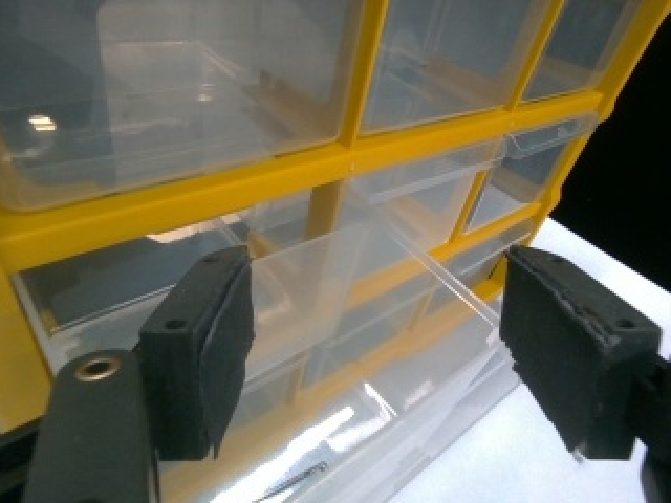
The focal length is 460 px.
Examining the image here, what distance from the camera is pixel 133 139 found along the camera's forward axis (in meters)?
0.13

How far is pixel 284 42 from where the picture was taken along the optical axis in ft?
0.46

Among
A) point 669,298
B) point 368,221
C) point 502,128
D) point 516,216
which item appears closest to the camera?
point 368,221

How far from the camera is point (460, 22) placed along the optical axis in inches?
7.29

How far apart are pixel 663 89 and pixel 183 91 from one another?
1008 millimetres

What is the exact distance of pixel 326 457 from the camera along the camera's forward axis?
0.30 metres

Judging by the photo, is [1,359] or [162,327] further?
[1,359]

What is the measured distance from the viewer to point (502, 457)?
32.8cm

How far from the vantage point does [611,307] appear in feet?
0.25

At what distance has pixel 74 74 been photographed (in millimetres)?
108

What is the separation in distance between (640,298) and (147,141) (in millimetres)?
549

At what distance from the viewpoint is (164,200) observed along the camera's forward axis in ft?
0.44

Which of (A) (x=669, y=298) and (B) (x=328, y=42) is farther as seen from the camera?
(A) (x=669, y=298)

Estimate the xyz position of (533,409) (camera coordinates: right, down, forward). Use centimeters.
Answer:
(15.9, 12.7, 36.5)

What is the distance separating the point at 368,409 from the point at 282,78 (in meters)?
0.26

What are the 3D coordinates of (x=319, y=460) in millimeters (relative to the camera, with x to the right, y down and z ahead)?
(-10, 139, 301)

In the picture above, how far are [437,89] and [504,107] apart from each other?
2.67 inches
